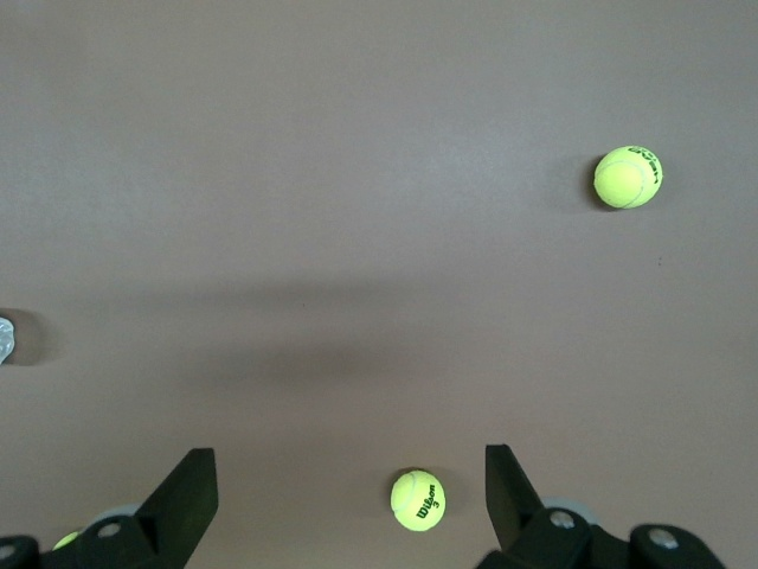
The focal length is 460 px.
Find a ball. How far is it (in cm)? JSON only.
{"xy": [417, 499], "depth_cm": 54.7}
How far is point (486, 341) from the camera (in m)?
0.570
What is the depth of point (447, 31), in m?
0.518
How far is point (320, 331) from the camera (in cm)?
57.7
